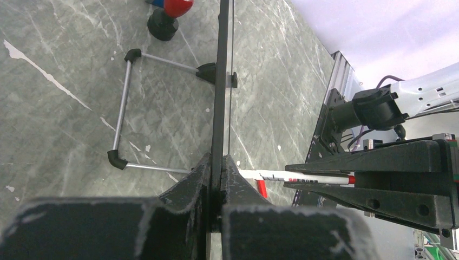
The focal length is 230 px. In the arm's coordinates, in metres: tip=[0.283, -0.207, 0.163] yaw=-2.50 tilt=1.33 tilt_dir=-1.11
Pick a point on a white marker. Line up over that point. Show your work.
White marker: at (257, 174)
Going straight down, the gripper lands at: (143, 187)
Error right in the picture ≈ 0.075 m
Error up in the picture ≈ 0.007 m
Picture right, in the arm's axes = (cos(yaw), sin(yaw)) = (cos(-2.50), sin(-2.50)) = (-0.801, -0.598)
Picture up, in the arm's axes = (-sin(yaw), cos(yaw)) = (0.598, -0.801)
Move = error right * picture right + error up * picture up = 0.075 * (-0.801, -0.598) + 0.007 * (0.598, -0.801) = (-0.056, -0.050) m
Goal = tip + move = (0.283, -0.207) + (-0.056, -0.050) = (0.227, -0.257) m
Distance to move = sqrt((-0.056)^2 + (-0.050)^2) = 0.075 m
Already lined up (within 0.02 m)? 0.075 >= 0.02, so no
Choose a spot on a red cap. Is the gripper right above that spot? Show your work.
Red cap: at (179, 10)
Going straight down, the gripper lands at: (143, 187)
Error right in the picture ≈ -0.005 m, after correcting for the viewing angle (in raw pixels, the point is right of the landing spot)
Error up in the picture ≈ 0.215 m
Picture right, in the arm's axes = (cos(yaw), sin(yaw)) = (cos(-2.50), sin(-2.50)) = (-0.801, -0.598)
Picture up, in the arm's axes = (-sin(yaw), cos(yaw)) = (0.598, -0.801)
Move = error right * picture right + error up * picture up = -0.005 * (-0.801, -0.598) + 0.215 * (0.598, -0.801) = (0.133, -0.169) m
Goal = tip + move = (0.283, -0.207) + (0.133, -0.169) = (0.416, -0.376) m
Distance to move = sqrt(0.133^2 + (-0.169)^2) = 0.215 m
Lined up (within 0.02 m)? 0.215 >= 0.02, so no
